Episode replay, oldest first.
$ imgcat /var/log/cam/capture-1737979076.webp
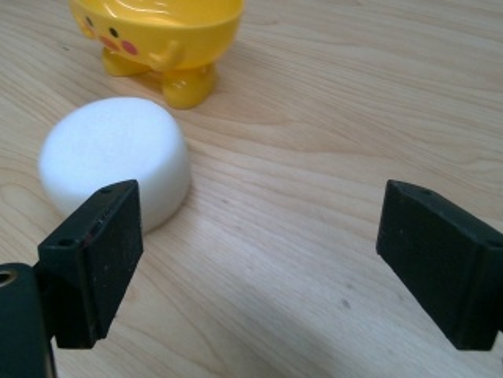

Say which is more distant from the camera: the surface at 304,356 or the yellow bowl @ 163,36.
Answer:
The yellow bowl @ 163,36
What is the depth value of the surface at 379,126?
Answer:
202 millimeters
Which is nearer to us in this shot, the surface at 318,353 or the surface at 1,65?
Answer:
The surface at 318,353
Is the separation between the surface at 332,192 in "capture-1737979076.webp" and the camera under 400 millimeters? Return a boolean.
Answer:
True
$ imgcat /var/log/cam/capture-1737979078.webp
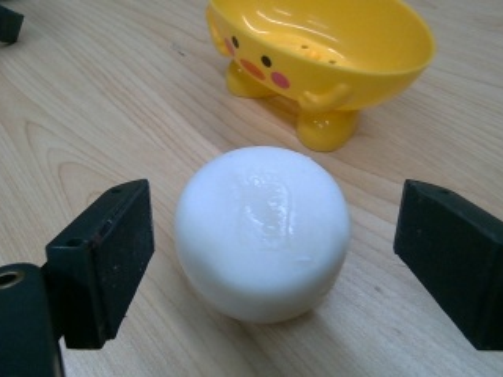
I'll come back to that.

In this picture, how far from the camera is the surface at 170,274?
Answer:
145 millimeters
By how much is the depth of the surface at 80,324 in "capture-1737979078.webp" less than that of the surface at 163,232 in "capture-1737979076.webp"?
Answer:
91 millimeters
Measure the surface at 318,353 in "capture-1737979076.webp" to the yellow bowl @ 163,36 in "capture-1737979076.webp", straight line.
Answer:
161 millimeters
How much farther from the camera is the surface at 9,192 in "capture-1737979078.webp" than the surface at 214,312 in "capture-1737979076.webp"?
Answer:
35 millimeters
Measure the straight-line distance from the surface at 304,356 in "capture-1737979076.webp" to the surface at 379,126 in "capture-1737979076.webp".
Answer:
135 millimeters
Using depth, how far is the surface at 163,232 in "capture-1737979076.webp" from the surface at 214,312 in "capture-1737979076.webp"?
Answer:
46 millimeters
